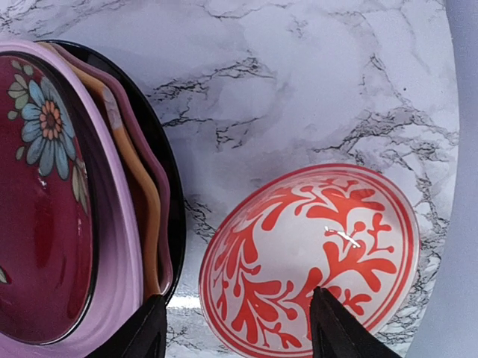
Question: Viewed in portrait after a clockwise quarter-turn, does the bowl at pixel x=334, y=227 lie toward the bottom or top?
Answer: bottom

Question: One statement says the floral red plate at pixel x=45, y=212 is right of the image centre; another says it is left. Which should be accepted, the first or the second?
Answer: the second

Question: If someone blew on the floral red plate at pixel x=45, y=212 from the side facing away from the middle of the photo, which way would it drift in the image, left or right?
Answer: right

